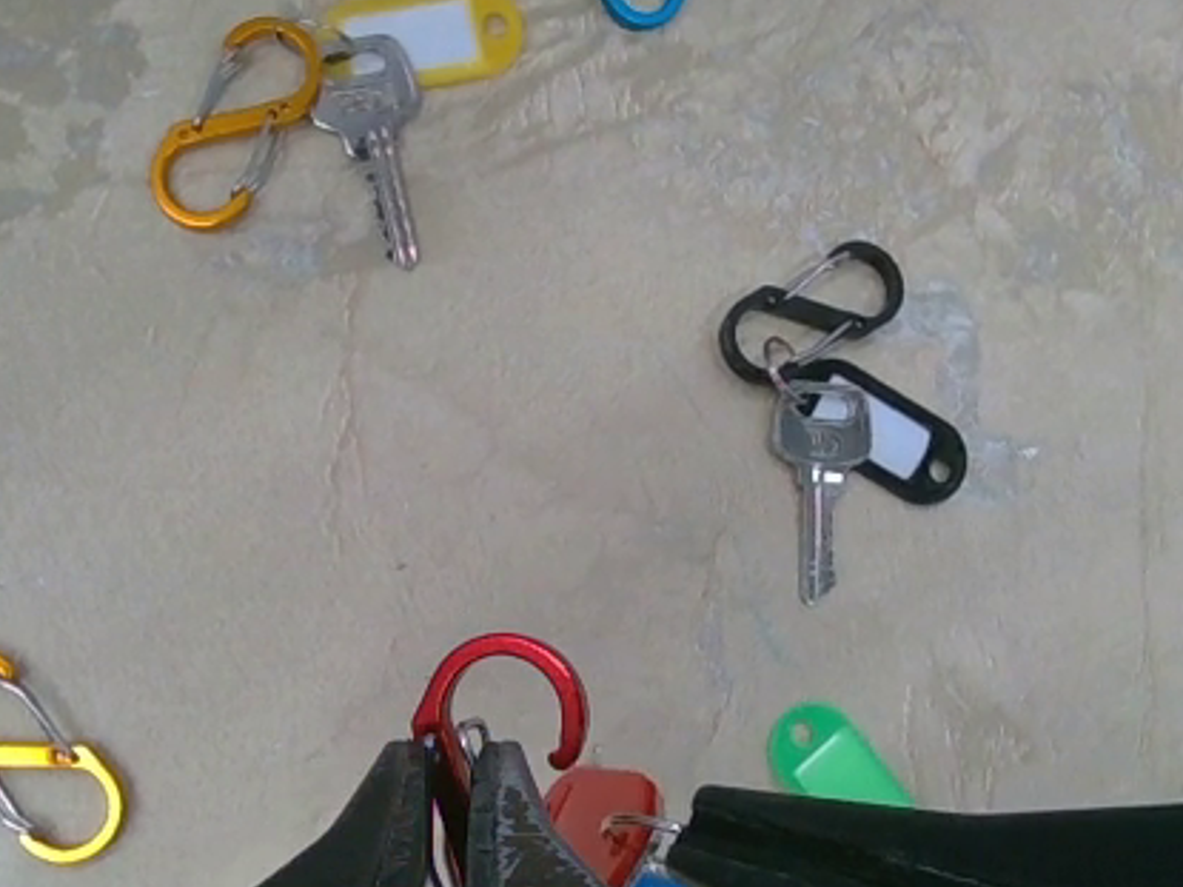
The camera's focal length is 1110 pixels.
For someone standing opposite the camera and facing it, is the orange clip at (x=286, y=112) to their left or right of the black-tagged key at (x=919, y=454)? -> right
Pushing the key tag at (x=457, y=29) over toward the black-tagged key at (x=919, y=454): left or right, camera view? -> right
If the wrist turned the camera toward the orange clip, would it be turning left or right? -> left
